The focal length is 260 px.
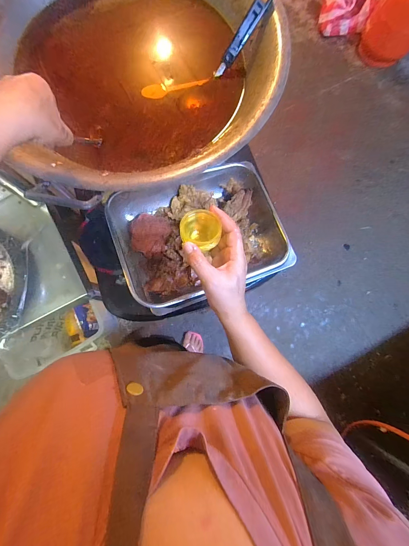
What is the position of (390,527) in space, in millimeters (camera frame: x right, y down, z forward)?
(134, 183, 187)

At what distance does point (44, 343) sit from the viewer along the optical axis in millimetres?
813

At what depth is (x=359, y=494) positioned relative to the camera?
0.686ft

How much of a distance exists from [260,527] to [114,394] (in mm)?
146

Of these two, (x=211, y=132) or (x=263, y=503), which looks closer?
(x=263, y=503)

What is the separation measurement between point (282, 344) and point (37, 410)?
116.0 centimetres

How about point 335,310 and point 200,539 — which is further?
point 335,310

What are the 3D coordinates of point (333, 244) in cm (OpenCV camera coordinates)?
(66.9, -14.9, 134.2)

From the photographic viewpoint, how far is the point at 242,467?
20.2 centimetres

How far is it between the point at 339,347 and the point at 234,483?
48.54 inches

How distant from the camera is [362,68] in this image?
1.819 metres

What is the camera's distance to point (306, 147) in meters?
1.520

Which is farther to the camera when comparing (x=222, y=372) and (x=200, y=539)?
(x=222, y=372)

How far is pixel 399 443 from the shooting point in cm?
87.3

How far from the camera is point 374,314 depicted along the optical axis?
4.272 feet

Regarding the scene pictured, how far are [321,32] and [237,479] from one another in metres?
2.505

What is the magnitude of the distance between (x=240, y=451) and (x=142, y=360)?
139 mm

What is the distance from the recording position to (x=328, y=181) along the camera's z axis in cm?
143.8

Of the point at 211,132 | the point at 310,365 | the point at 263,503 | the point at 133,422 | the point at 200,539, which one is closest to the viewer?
the point at 200,539

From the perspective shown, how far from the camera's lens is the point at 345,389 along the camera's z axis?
121.8cm

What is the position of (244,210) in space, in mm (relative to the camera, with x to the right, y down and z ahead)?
(90, -141, 587)

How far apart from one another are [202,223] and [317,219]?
1385 millimetres

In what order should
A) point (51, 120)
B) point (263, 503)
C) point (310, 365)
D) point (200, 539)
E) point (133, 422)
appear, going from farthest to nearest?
point (310, 365)
point (51, 120)
point (133, 422)
point (263, 503)
point (200, 539)
